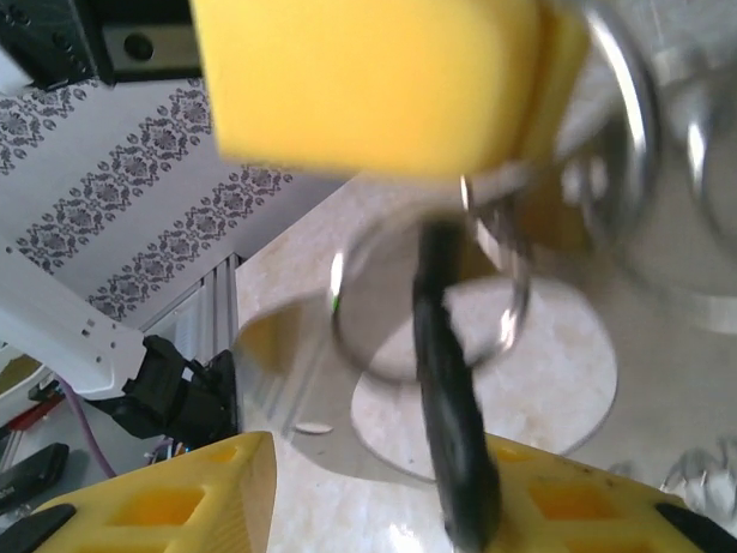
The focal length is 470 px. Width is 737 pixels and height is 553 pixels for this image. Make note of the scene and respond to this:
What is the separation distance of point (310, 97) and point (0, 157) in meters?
0.756

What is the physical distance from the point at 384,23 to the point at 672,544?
0.065 metres

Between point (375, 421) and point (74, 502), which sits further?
point (375, 421)

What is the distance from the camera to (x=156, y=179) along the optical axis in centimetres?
68.1

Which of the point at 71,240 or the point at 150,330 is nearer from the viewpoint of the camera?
the point at 71,240

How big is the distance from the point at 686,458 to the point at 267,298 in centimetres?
49.8

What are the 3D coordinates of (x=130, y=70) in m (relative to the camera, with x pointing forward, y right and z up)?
(0.104, -0.054, 0.046)

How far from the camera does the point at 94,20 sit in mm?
96

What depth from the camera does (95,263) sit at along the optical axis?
28.94 inches

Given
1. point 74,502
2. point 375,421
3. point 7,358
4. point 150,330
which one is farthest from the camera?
point 7,358

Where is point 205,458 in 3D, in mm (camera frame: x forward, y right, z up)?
(79, -28, -31)

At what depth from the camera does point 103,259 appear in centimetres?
73.6

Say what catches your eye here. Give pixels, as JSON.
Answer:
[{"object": "key", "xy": [453, 404]}]

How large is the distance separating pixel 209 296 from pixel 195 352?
0.106 meters

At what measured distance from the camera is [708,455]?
27.7 cm

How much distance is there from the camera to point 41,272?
0.380 m

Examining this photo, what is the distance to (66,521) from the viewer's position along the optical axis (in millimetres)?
61

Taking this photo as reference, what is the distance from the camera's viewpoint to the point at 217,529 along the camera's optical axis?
0.204 feet
